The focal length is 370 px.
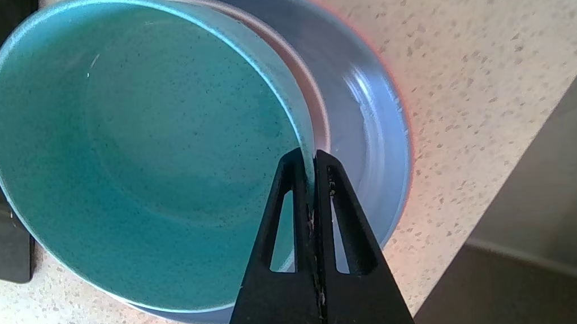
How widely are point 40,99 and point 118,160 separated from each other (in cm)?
5.0

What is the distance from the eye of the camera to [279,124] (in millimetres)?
186

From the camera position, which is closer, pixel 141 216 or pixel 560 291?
pixel 141 216

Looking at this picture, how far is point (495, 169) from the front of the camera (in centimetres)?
24.4

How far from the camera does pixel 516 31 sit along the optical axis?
0.689 feet

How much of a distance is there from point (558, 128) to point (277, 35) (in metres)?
0.46

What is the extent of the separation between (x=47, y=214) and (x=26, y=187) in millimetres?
16

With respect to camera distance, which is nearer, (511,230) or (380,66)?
(380,66)

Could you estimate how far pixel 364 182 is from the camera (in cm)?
22.5

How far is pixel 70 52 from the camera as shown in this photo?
6.19 inches

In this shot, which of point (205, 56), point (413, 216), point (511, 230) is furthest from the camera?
point (511, 230)

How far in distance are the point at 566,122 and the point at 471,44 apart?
375 mm

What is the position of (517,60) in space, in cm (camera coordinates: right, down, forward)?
(13.0, -5.8, 21.7)

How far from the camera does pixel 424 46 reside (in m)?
0.21

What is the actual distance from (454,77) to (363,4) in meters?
0.07

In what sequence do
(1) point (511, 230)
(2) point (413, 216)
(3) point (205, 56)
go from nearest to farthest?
(3) point (205, 56)
(2) point (413, 216)
(1) point (511, 230)

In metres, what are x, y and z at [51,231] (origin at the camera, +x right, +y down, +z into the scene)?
(-0.114, 0.034, 0.168)

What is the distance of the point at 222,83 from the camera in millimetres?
181

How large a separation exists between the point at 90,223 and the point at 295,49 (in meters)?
0.14

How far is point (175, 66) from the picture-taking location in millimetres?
177

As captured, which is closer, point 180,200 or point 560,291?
point 180,200

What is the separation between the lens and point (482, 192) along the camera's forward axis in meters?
0.25

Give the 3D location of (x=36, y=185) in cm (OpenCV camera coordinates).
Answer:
(-12.0, 1.1, 16.7)
